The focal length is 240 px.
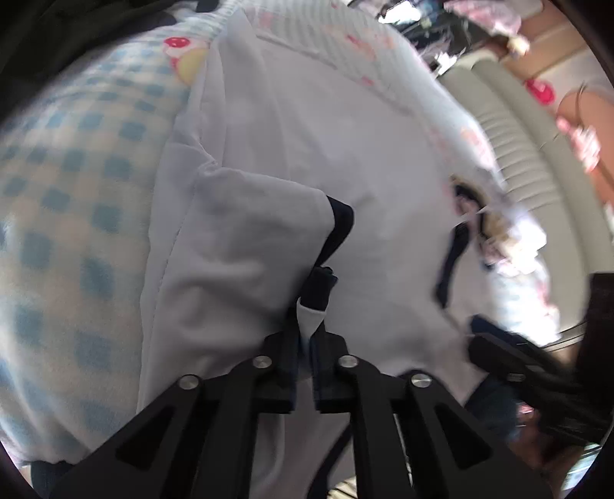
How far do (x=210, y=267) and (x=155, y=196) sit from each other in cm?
4.7

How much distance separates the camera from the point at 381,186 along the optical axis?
0.661 feet

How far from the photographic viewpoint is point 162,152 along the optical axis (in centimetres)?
10.6

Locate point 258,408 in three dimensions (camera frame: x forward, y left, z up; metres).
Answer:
(0.062, 0.014, -0.048)

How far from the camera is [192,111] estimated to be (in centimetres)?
11.2

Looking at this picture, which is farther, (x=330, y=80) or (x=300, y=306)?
(x=330, y=80)

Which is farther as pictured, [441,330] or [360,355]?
[441,330]

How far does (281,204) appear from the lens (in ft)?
0.33

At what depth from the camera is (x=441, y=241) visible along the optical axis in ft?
0.74

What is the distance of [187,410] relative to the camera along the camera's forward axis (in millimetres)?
50

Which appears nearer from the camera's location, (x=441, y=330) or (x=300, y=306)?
(x=300, y=306)

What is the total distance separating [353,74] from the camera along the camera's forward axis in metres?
0.33

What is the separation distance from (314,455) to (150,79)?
278 millimetres

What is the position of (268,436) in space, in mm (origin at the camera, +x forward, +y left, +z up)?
(84, 15, -83)

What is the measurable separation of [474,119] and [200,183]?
1293mm

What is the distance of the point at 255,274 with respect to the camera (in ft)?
0.32

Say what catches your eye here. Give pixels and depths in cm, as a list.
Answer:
- sleeve (245, 246): 9.7 cm

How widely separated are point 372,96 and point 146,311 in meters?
0.41
